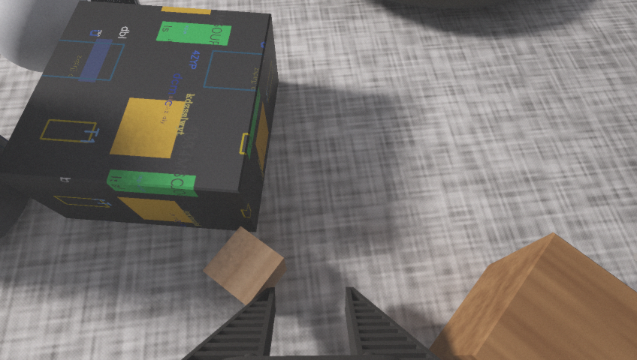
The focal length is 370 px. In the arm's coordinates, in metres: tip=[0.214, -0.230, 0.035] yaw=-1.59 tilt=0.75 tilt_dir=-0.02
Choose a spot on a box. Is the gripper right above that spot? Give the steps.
Box: pixel (151, 117)
Where the gripper would land if lowered vertically: (310, 302)
Gap right in the picture: about -0.067 m
Gap up in the picture: about 0.070 m
Picture right, in the arm's axes = (cos(yaw), sin(yaw)) = (cos(-1.59), sin(-1.59)) = (-0.019, -1.000)
Picture up, in the arm's axes = (-sin(yaw), cos(yaw)) = (1.000, -0.019)
Move = gap right * picture right + gap up * picture up = -0.067 * (-0.019, -1.000) + 0.070 * (1.000, -0.019) = (0.071, 0.066) m
Goal = tip + move = (0.214, -0.230) + (0.071, 0.066) = (0.285, -0.164) m
Length of the move = sqrt(0.071^2 + 0.066^2) = 0.097 m
Lined up (within 0.02 m)? 0.097 >= 0.02, so no
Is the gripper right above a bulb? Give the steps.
Bulb: pixel (35, 29)
Where the gripper would land if lowered vertically: (310, 302)
Gap right in the picture: about -0.145 m
Gap up in the picture: about 0.134 m
Picture right, in the arm's axes = (cos(yaw), sin(yaw)) = (cos(-1.59), sin(-1.59)) = (-0.019, -1.000)
Picture up, in the arm's axes = (-sin(yaw), cos(yaw)) = (1.000, -0.019)
Move = gap right * picture right + gap up * picture up = -0.145 * (-0.019, -1.000) + 0.134 * (1.000, -0.019) = (0.137, 0.142) m
Goal = tip + move = (0.214, -0.230) + (0.137, 0.142) = (0.351, -0.088) m
Length of the move = sqrt(0.137^2 + 0.142^2) = 0.197 m
Lined up (within 0.02 m)? 0.197 >= 0.02, so no
